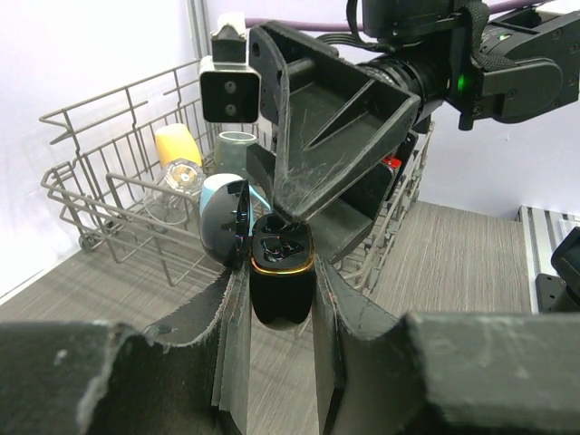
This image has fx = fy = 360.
Along the gripper's forward direction, how far do the fingertips have left to the light blue cup?
=> 28.9 centimetres
Which way to the light blue cup from the tool tip, left or right?
=> left
